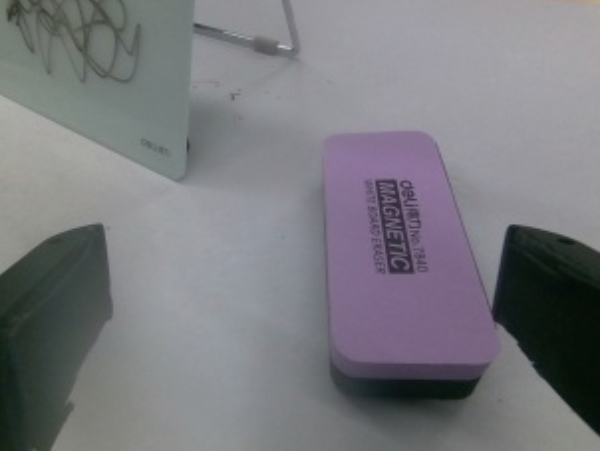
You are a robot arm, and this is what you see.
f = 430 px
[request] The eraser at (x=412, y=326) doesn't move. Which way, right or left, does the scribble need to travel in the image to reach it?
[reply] right
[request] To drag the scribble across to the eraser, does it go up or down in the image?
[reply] down
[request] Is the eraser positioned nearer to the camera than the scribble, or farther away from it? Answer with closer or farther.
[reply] closer
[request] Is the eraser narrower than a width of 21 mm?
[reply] no
